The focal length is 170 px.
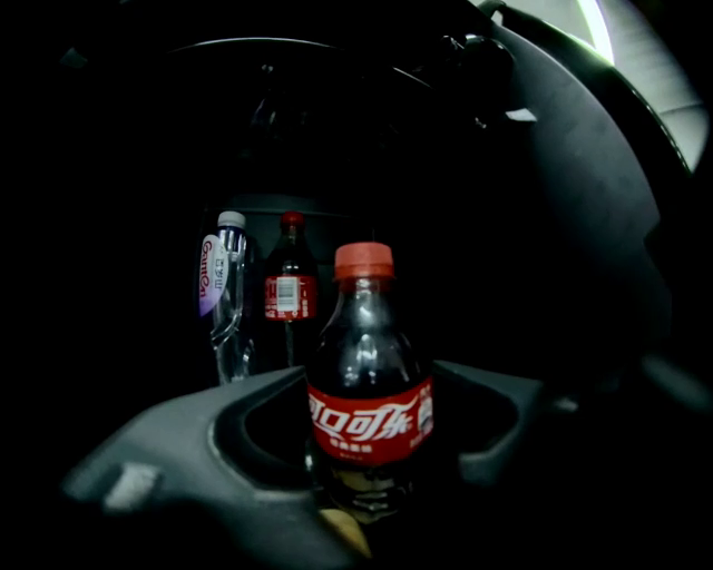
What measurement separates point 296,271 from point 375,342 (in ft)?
0.47

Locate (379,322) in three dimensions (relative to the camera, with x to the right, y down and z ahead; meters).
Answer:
(0.010, 0.025, 0.104)

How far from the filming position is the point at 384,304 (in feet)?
0.36

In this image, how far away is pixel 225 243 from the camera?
0.16 m

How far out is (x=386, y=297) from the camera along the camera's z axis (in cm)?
11.0

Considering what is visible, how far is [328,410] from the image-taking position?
93mm

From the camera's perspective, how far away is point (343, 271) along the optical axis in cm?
11.2

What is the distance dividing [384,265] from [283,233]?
0.17 metres

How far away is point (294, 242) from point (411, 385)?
0.21 m

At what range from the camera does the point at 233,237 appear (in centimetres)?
16.4

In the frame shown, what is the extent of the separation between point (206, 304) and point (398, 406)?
8.42 inches

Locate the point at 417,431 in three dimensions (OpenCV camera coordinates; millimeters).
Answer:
(39, 107, 93)

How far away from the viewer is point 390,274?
112mm

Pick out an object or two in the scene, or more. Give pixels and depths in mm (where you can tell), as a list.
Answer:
- small cola bottle [370, 369]: 93 mm
- clear water bottle [228, 295]

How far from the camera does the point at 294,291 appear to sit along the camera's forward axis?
19.1 cm
